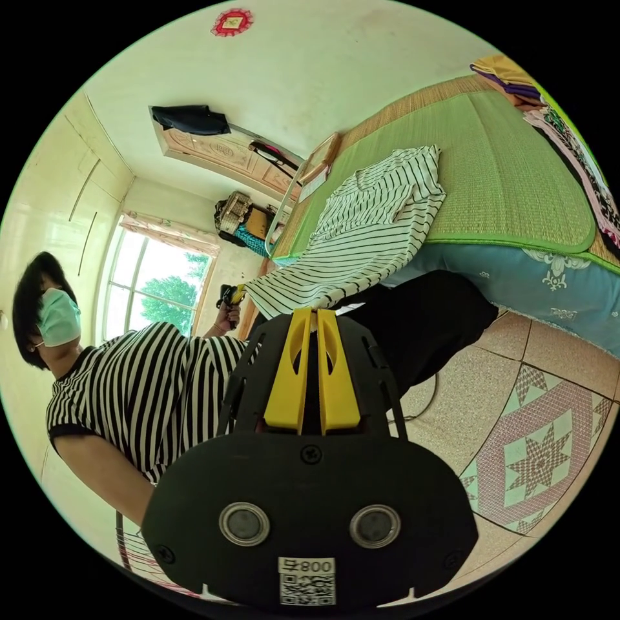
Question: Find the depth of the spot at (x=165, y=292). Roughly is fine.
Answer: 2.42 m

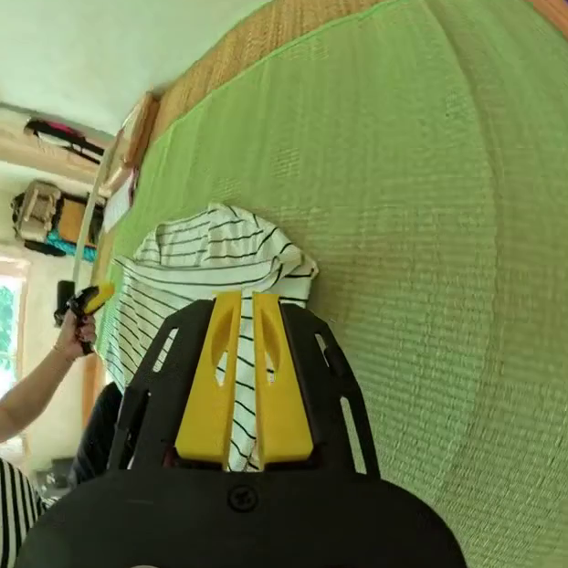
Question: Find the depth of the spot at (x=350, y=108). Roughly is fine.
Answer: 0.24 m

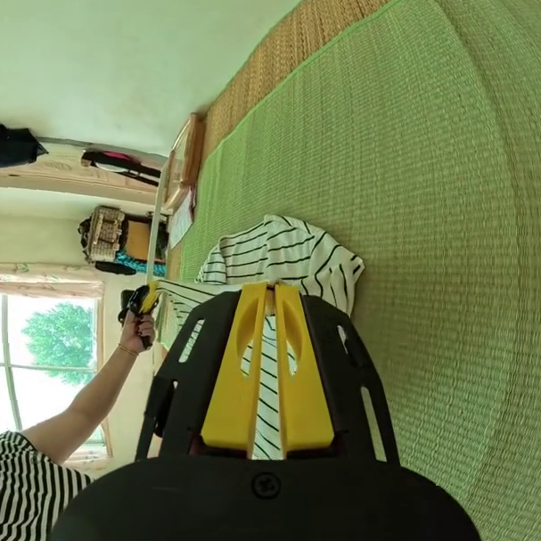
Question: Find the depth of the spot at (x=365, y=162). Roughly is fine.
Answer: 0.26 m

